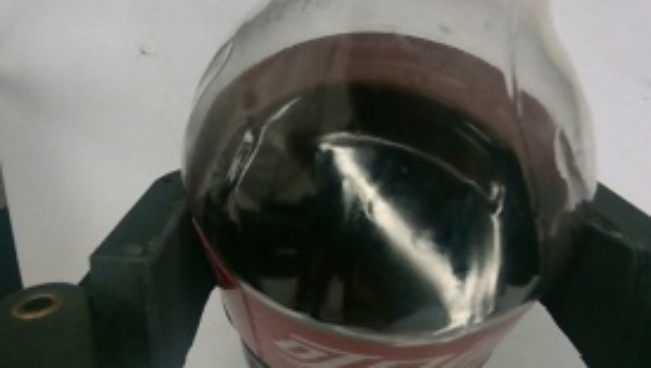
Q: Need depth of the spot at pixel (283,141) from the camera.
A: It's about 2.8 inches away.
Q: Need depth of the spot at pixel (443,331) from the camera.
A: It's about 2.9 inches away.
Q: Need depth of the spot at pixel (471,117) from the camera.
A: It's about 2.6 inches away.
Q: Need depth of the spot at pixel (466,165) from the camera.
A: It's about 2.7 inches away.
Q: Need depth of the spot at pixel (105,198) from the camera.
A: It's about 8.9 inches away.
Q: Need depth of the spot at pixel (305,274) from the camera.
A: It's about 2.8 inches away.
